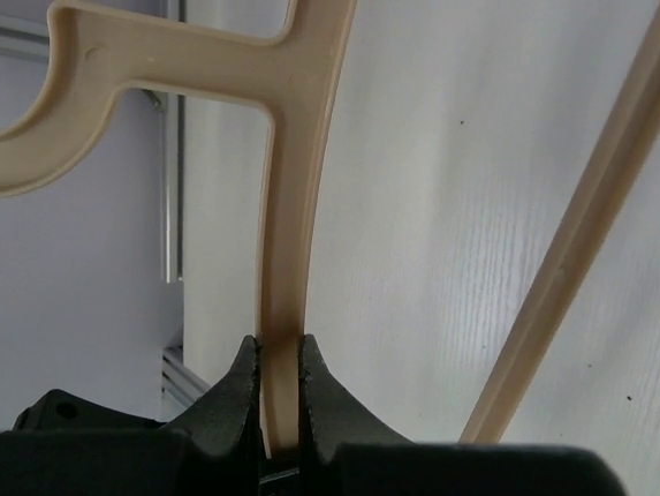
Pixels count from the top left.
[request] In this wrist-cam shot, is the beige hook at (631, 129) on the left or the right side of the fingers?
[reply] Right.
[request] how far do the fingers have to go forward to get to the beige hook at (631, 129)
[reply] 12.6 centimetres.
